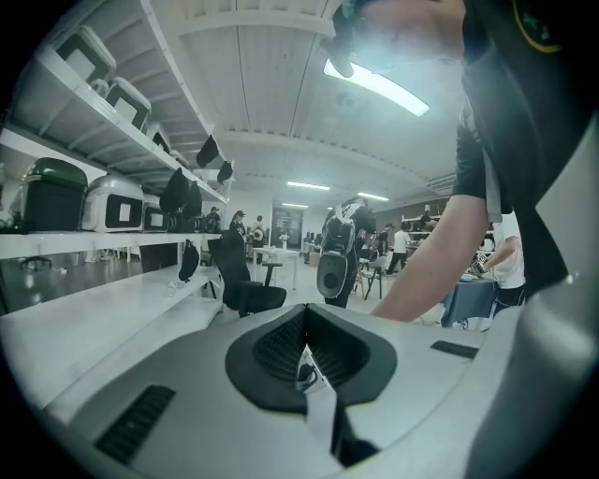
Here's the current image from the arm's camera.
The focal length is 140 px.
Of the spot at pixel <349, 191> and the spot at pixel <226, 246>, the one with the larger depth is the spot at pixel <349, 191>.
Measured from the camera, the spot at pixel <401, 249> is 3.45 m away.
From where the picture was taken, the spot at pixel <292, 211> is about 4.83 m away.
